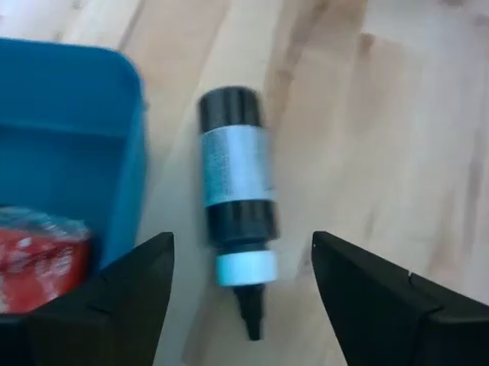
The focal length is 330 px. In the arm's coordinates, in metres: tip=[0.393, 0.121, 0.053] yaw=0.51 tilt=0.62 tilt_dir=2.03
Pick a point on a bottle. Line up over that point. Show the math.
Bottle: at (238, 199)
Spot straight below the gripper: (236, 251)
Gap right in the picture ≈ 0.001 m
Gap up in the picture ≈ 0.022 m
Picture right, in the arm's axes = (cos(yaw), sin(yaw)) = (cos(0.51), sin(0.51)) = (0.873, 0.488)
Picture up, in the arm's axes = (-sin(yaw), cos(yaw)) = (-0.488, 0.873)
Move = gap right · picture right + gap up · picture up = 0.001 · (0.873, 0.488) + 0.022 · (-0.488, 0.873) = (-0.010, 0.020) m
Goal = tip + move = (0.393, 0.121) + (-0.010, 0.020) = (0.383, 0.141) m
Distance to move = √((-0.010)² + 0.020²) = 0.022 m
Lined up to begin with (within 0.02 m)? 0.022 ≥ 0.02, so no
